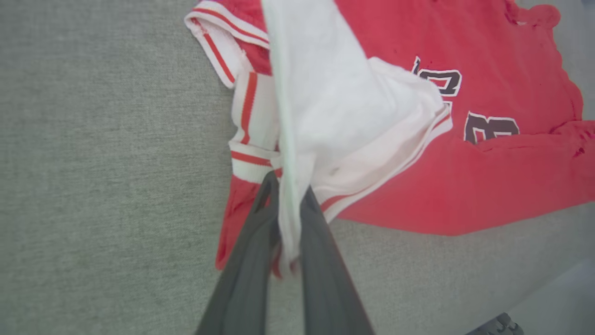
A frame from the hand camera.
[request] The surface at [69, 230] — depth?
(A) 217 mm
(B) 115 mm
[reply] (B) 115 mm
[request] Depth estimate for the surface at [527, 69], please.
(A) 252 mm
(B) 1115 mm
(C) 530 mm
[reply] (A) 252 mm
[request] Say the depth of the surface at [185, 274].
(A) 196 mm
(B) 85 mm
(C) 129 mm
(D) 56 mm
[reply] (C) 129 mm
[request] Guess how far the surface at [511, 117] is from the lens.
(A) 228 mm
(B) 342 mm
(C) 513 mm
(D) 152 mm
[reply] (A) 228 mm
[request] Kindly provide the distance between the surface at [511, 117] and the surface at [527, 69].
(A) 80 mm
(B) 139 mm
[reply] (A) 80 mm
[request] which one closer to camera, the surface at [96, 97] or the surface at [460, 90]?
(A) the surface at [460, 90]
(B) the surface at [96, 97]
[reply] (B) the surface at [96, 97]
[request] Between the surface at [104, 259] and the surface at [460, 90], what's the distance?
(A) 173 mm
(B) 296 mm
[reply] (B) 296 mm
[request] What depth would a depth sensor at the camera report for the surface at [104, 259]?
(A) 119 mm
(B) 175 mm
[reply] (A) 119 mm
